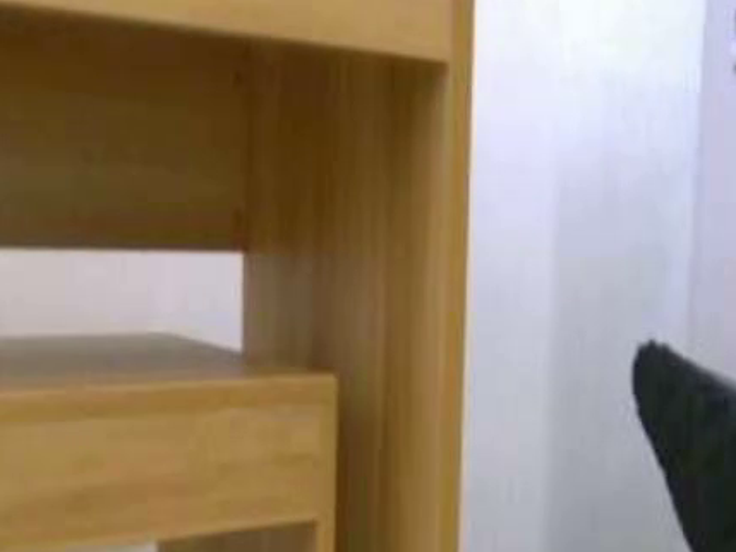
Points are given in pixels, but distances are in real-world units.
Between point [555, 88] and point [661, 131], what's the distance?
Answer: I'd say 0.31 m.
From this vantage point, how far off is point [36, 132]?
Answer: 0.79 m or so.
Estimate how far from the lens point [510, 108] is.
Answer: Estimated at 1.68 m.
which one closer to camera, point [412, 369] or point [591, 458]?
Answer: Point [412, 369] is nearer the lens.
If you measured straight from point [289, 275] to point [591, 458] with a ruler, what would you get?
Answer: They're about 1.18 m apart.
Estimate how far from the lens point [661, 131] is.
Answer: Estimated at 1.91 m.
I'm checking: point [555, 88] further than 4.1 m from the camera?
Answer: No
